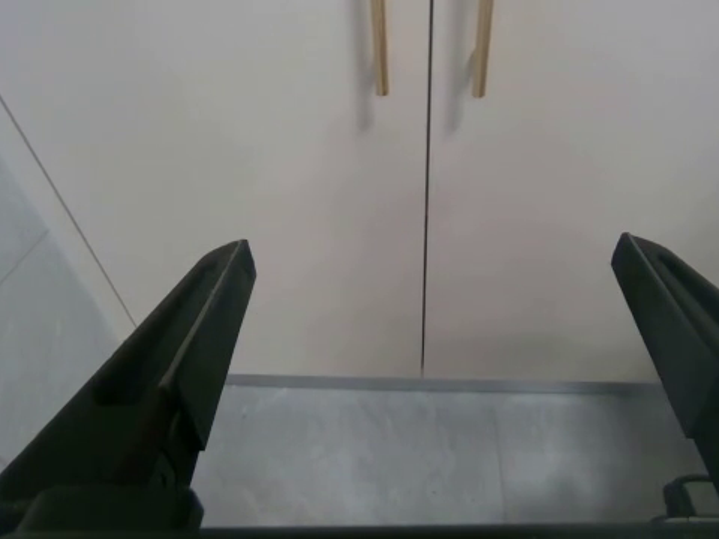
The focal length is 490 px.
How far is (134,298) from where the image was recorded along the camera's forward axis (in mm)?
614

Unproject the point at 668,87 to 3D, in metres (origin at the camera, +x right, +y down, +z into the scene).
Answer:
(0.252, -0.149, 0.380)

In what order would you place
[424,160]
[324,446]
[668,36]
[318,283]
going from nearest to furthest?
1. [668,36]
2. [424,160]
3. [318,283]
4. [324,446]

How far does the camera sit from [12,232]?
1.737 ft

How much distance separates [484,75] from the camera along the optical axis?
38.1 cm

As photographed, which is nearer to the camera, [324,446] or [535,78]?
[535,78]

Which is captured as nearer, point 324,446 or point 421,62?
point 421,62

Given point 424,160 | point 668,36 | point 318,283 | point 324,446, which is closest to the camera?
point 668,36

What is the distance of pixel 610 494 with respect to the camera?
65.2 cm

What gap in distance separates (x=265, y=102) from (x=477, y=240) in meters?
0.244

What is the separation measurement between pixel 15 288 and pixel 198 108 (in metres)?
0.286

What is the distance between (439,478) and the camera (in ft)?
2.266

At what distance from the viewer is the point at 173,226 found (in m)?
0.530

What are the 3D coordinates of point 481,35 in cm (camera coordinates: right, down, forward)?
(9.2, -17.6, 36.2)

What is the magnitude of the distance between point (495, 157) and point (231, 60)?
0.237m

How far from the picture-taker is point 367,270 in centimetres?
54.5

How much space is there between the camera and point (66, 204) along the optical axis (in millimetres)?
528

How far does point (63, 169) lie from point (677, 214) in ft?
1.985

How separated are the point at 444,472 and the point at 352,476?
0.132 metres

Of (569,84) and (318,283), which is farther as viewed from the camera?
(318,283)

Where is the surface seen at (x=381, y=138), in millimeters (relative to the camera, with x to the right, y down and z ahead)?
(20, -116, 435)

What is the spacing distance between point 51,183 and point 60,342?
0.190m

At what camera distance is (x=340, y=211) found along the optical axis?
0.494 m
